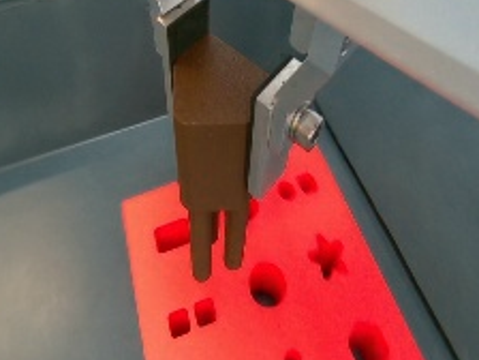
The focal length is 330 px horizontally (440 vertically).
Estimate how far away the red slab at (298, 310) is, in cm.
30.2
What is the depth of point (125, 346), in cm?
34.6
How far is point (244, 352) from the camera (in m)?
0.291
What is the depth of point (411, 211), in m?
0.371
